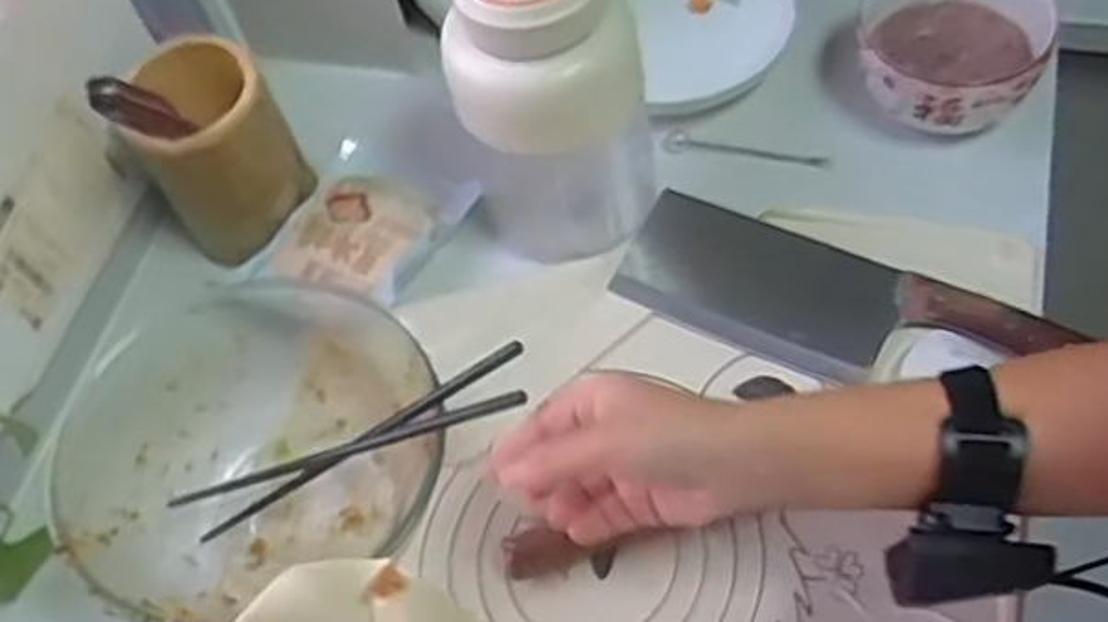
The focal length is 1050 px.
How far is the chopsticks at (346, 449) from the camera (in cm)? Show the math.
Opposite edges: (172, 508), (522, 343)
Physical size ≈ 20.7 cm
Size in the image = √((522 - 172)² + (508 - 343)²) = 387 px
Distance from the camera = focal length · physical size / size in the image = 1050 · 20.7 / 387 = 56.2 cm
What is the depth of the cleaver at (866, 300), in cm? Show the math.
Opposite edges: (660, 197), (1088, 341)
Physical size ≈ 28.4 cm
Size in the image = √((1088 - 660)² + (341 - 197)²) = 452 px
Distance from the camera = focal length · physical size / size in the image = 1050 · 28.4 / 452 = 66.0 cm
